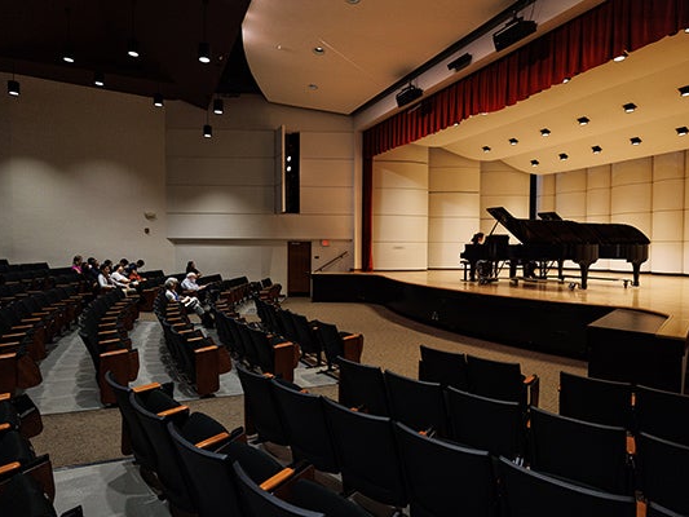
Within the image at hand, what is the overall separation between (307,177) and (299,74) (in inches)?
125

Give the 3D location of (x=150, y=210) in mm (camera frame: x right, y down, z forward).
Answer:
(-5103, -1280, 11535)

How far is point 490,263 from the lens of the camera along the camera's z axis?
355 inches

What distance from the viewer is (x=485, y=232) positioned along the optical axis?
14.1 metres

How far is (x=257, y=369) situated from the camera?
508 cm

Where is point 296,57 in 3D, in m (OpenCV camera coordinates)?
(-0.89, -3.74, 8.18)

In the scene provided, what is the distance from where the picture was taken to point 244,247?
475 inches

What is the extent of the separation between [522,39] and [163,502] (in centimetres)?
634

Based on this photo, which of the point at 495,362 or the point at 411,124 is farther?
the point at 411,124

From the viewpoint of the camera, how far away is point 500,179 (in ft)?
47.3

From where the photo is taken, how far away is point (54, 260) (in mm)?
10751

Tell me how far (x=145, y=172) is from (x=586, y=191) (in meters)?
12.8

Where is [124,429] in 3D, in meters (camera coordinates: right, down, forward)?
(-1.39, 1.08, 2.77)

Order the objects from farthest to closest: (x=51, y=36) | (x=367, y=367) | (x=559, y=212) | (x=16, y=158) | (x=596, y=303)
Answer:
(x=559, y=212) → (x=16, y=158) → (x=51, y=36) → (x=596, y=303) → (x=367, y=367)

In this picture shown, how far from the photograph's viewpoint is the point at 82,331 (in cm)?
399

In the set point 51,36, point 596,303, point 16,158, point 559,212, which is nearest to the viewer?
point 596,303

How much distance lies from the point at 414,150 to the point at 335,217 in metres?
2.83

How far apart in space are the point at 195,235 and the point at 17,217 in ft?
13.3

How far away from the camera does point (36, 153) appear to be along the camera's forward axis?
10.5 meters

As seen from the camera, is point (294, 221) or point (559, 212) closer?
point (294, 221)

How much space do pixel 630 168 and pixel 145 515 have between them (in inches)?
549

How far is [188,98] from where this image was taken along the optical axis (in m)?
11.2

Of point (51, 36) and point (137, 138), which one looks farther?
point (137, 138)
